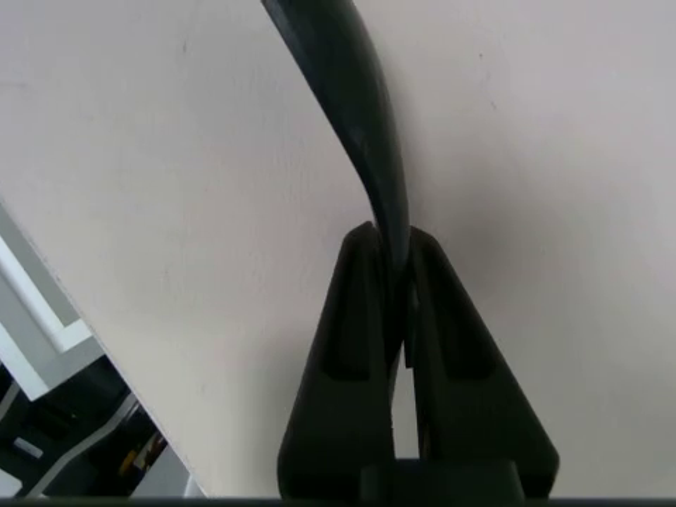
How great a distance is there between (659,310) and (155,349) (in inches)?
5.55

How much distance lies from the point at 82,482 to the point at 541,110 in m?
0.91

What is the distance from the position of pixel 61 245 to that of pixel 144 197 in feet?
0.08

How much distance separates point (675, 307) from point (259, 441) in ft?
0.41

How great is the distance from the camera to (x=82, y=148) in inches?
4.49

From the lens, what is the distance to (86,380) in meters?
0.73

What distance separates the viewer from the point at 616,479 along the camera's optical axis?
0.13 meters

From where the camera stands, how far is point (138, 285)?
11.8 centimetres

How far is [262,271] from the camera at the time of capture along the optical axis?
12.0 centimetres

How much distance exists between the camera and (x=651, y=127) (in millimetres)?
123

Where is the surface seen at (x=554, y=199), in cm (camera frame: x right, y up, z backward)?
(5.9, 1.5, -12.3)

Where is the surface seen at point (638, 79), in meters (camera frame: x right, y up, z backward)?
(0.082, 0.048, -0.121)

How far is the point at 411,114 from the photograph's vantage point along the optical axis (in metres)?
0.12

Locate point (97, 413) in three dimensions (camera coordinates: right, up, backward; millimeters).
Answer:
(-374, -249, -728)

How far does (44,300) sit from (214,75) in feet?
1.25

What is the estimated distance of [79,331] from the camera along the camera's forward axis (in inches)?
16.05

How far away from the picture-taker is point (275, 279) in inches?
4.73

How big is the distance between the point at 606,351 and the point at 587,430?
24mm
